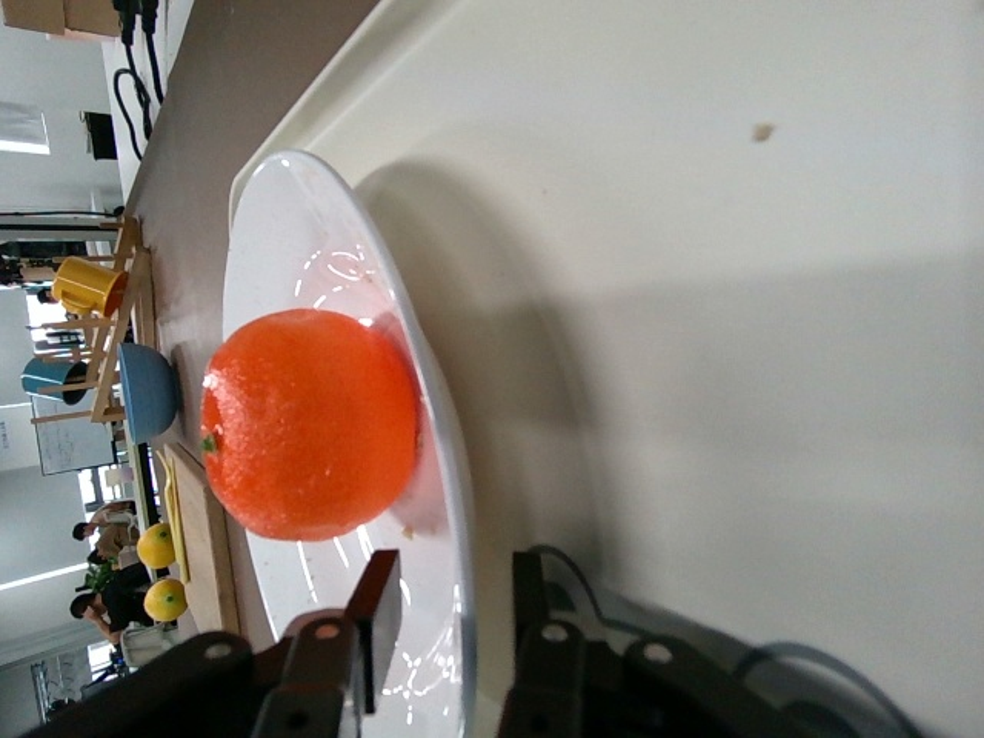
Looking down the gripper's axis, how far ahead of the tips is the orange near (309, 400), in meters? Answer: 0.006 m
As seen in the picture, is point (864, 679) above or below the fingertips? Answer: below
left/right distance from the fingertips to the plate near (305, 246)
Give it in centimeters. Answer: 5.9 cm to the left
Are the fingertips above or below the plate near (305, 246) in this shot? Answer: below
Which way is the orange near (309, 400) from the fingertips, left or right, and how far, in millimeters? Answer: 40 mm to the left
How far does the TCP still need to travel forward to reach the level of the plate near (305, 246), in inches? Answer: 2.7 in
